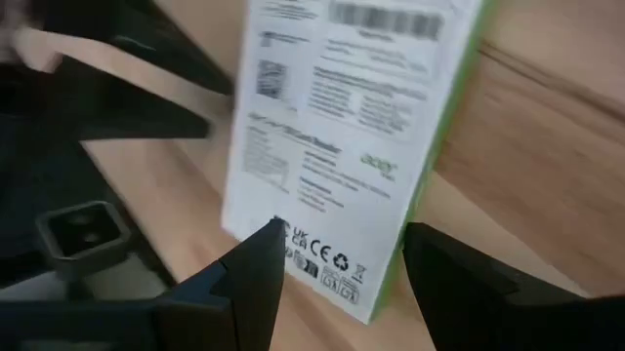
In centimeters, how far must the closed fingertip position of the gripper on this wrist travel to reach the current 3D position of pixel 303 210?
2.2

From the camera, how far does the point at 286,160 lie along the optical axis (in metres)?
0.123

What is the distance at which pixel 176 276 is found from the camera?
224 mm

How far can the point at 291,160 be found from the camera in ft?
0.398

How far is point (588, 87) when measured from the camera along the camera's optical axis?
0.077 meters

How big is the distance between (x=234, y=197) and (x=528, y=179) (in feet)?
0.369

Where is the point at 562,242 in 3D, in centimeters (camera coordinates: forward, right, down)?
(8.6, 6.6, 1.8)

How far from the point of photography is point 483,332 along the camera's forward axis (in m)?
0.063

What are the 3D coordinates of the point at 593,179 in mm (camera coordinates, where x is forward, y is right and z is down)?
(80, 69, 1)

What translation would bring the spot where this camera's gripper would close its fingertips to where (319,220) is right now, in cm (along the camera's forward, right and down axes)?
(0.9, -1.0, -0.2)

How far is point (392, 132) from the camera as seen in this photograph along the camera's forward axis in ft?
0.324

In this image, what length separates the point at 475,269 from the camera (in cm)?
6.8

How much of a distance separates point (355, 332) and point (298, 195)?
2.60 inches

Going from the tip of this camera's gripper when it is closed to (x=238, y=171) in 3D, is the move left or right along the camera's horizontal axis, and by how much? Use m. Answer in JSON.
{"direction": "left", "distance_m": 0.046}

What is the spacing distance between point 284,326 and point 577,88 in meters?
0.155

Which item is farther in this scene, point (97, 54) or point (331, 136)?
point (97, 54)

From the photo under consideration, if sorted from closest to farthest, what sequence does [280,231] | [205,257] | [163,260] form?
[280,231]
[205,257]
[163,260]

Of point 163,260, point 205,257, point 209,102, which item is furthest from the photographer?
point 163,260

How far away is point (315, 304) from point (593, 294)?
0.102 m

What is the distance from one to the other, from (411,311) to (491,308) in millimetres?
63

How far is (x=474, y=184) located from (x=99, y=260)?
242 mm

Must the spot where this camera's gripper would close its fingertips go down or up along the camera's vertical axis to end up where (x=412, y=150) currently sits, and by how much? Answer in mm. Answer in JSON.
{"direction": "up", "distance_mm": 26}

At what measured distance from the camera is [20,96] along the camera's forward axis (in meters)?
0.107

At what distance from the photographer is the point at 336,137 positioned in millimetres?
109

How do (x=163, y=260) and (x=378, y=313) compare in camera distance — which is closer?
(x=378, y=313)

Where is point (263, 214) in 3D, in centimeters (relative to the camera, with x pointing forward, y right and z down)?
(13.5, -2.4, 1.7)

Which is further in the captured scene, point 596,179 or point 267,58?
point 267,58
